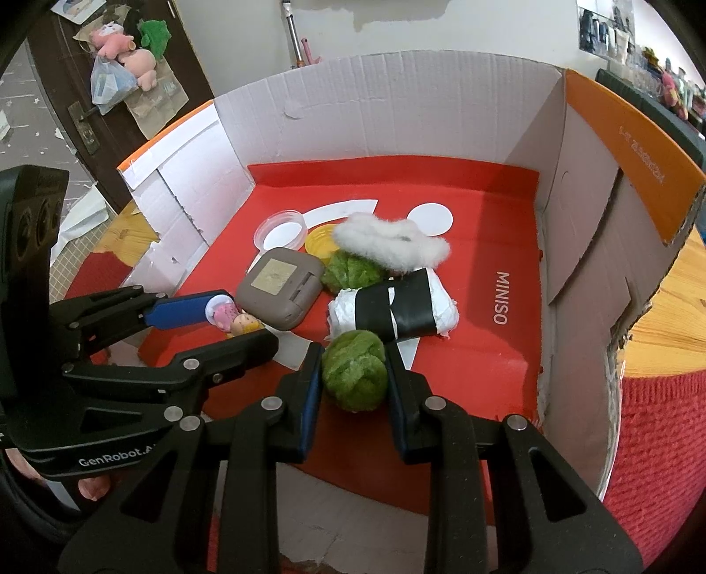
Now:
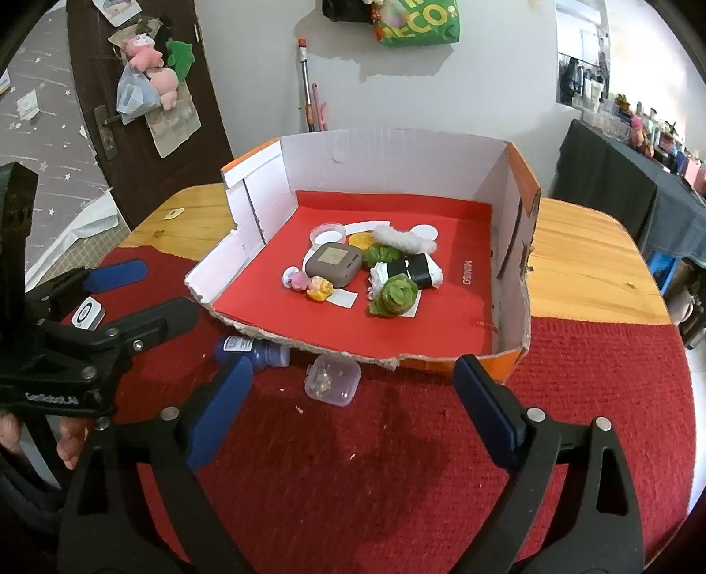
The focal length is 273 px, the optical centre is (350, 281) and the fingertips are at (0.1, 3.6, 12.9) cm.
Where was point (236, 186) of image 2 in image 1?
[147, 183]
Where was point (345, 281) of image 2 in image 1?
[289, 323]
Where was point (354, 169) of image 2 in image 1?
[318, 125]
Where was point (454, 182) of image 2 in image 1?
[474, 133]
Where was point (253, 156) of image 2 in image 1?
[171, 134]
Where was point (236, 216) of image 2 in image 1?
[155, 223]
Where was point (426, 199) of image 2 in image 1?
[432, 161]
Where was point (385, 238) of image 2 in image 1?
[353, 243]
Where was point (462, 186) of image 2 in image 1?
[488, 140]
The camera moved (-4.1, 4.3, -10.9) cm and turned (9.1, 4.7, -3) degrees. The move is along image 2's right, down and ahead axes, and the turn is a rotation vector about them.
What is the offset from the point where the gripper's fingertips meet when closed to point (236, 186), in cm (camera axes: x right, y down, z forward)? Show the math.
Same point in image 1: (147, 183)
Lens distortion: too large to triangulate
Estimated depth ≈ 26.2 cm
Right of the camera ≈ -12.3 cm
Down from the camera ≈ -10.2 cm
From the fingertips = (right, down, depth) - fingertips = (-12.3, -10.2, 26.2) - (0.1, 3.6, 12.9) = (-12.4, -13.8, 13.3) cm
Is that point where the fingertips would close? no
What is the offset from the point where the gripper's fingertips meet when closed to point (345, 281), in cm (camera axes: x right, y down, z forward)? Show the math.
Same point in image 1: (289, 323)
Lens distortion: small
With the camera's turn undone = (289, 323) rotated by (-9.1, -4.7, 3) degrees = (259, 366)
Shift in x = 259 - 345 = -86 px
Pixels from centre = 259 - 350 = -91 px
Depth = (focal length × move right - pixels from centre × move ahead) / shift = (273 × (-4.1) - (-91) × (-10.9)) / (-86) = (-1119.3 - 991.9) / (-86) = -2111.2 / (-86) = 24.5 cm
Right of the camera = (x - centre x) × depth / focal length = (345 - 350) × 24.5 / 273 = -0.4 cm
Down from the camera = (y - centre y) × depth / focal length = (281 - 281) × 24.5 / 273 = 0.0 cm
From the fingertips = (right, down, depth) - fingertips = (-0.4, 0.0, 24.5) - (0.1, 3.6, 12.9) = (-0.5, -3.6, 11.6) cm
Is that point where the fingertips would close? no
